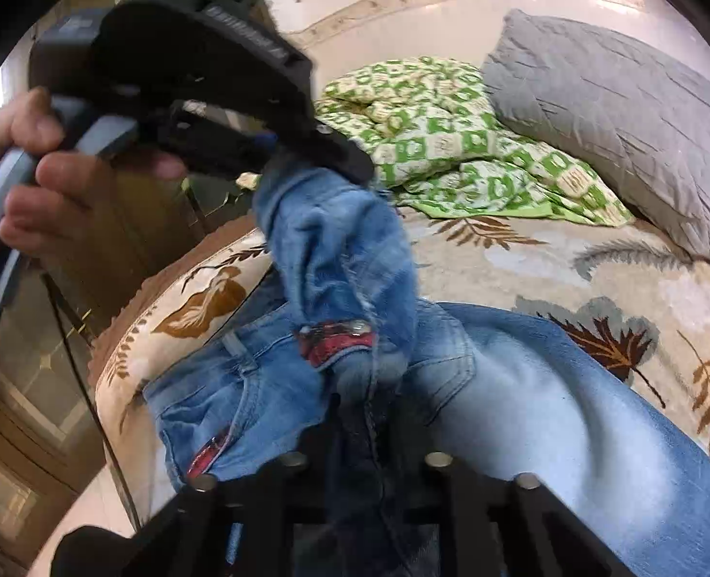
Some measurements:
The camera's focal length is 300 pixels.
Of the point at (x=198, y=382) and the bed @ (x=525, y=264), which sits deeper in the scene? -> The bed @ (x=525, y=264).
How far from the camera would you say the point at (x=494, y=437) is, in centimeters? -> Approximately 9.7 cm.
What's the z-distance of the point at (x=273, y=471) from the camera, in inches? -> Approximately 2.7 in.
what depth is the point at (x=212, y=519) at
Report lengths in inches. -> Approximately 1.9 in.
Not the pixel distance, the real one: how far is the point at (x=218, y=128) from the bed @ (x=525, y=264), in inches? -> Approximately 11.0 in.
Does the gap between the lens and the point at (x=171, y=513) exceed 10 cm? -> Nope.
